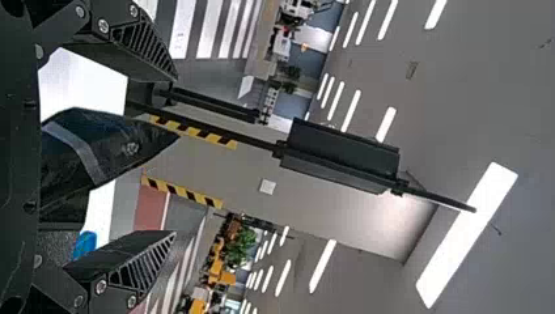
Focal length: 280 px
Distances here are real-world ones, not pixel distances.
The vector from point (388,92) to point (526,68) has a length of 2.46 m.
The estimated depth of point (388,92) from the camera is 4.42 m.
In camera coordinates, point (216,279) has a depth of 7.22 m.
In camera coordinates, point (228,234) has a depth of 7.31 m.
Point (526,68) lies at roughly 1.99 m from the camera.
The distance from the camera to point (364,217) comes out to 2.53 m.
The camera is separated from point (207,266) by 7.29 m.
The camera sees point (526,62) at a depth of 2.01 m.
